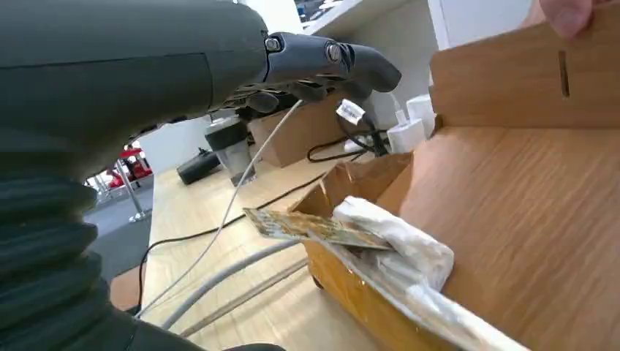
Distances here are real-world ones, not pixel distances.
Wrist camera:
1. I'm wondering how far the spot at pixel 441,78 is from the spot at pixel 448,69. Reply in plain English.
Approximately 13 millimetres.
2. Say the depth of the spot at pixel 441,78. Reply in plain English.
It's 294 millimetres away.
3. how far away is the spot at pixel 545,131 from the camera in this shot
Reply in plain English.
229 millimetres.
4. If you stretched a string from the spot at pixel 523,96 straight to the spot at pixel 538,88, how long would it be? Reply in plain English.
Around 13 millimetres, point to point.
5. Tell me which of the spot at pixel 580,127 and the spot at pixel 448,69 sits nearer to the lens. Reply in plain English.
The spot at pixel 580,127, it seems.
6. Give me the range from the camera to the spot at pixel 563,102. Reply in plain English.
About 212 millimetres from the camera.
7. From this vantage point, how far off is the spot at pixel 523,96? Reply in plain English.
Its depth is about 234 millimetres.
